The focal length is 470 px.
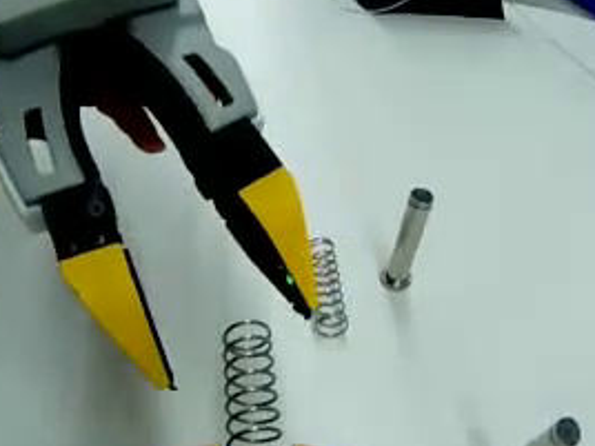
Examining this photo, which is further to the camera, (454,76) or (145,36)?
(454,76)

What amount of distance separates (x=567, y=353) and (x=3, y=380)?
280mm

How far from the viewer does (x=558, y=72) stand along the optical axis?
0.48m

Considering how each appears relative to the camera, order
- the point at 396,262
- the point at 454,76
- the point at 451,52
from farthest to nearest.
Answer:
the point at 451,52 > the point at 454,76 > the point at 396,262

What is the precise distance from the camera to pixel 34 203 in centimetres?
12.8

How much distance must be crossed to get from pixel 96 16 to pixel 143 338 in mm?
112

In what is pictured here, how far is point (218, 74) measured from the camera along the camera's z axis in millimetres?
160

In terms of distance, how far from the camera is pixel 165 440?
0.17 m

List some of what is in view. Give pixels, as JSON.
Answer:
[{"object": "spring", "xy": [254, 402]}]

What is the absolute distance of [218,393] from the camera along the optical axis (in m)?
0.19

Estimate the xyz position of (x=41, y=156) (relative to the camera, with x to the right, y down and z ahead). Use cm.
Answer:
(-8.1, -2.2, 13.2)

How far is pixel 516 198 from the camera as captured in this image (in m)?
0.30

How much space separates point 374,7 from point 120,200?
441 millimetres

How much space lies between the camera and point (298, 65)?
41.6 cm

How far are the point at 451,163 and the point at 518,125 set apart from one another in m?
0.11

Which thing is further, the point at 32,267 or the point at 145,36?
the point at 32,267

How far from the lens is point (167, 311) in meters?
0.22

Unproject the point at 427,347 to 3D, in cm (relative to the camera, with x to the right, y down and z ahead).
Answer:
(6.2, 5.9, 21.1)
